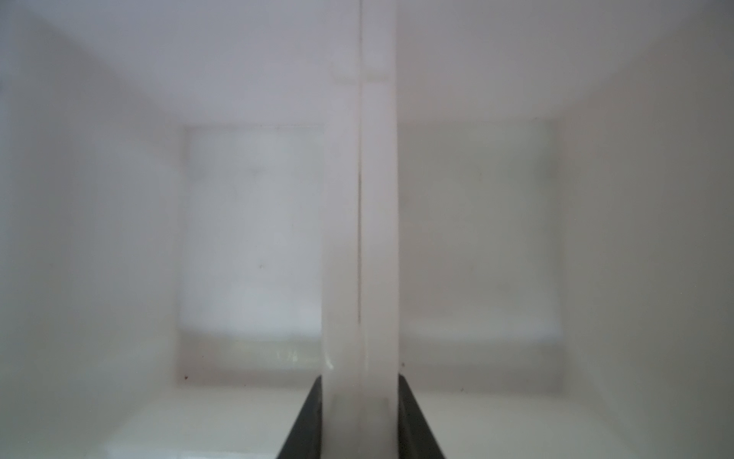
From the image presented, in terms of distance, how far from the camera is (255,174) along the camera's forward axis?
0.162 m

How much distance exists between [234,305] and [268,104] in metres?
0.112

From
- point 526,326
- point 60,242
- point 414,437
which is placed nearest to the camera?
point 414,437

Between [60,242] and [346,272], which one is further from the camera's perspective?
[60,242]

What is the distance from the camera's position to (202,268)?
0.160 m

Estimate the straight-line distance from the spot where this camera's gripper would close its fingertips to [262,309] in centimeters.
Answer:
8.7

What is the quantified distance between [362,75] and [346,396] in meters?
0.094

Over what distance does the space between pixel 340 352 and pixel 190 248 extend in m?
0.133

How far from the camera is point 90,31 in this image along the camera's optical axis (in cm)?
9.7

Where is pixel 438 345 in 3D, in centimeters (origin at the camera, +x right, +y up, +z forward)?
(4.6, -5.9, 15.2)

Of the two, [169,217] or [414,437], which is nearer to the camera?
[414,437]

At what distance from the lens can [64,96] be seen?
103mm

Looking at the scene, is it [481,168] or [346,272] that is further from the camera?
[481,168]

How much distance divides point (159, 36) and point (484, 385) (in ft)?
0.733

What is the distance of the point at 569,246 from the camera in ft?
0.504

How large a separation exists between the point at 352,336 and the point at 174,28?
4.91 inches

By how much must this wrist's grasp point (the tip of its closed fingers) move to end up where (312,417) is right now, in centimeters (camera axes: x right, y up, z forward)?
(-1.4, 0.4, -2.3)

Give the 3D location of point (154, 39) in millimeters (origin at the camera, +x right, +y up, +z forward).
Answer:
(-82, 74, 103)

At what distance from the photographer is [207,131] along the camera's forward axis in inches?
6.46

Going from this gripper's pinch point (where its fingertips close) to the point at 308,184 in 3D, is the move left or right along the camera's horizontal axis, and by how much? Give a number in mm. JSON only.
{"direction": "left", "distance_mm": 33}

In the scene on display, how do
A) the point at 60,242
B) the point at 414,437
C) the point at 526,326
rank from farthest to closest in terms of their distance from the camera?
the point at 526,326, the point at 60,242, the point at 414,437

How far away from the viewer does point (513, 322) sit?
152mm

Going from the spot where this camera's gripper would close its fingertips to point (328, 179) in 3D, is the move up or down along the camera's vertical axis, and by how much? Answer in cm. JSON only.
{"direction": "up", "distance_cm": 6.8}

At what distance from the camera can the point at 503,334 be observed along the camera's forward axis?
0.499 ft

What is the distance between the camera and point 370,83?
8.4cm

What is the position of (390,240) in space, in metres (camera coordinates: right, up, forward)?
(0.009, -0.001, 0.082)

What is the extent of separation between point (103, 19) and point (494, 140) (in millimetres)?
188
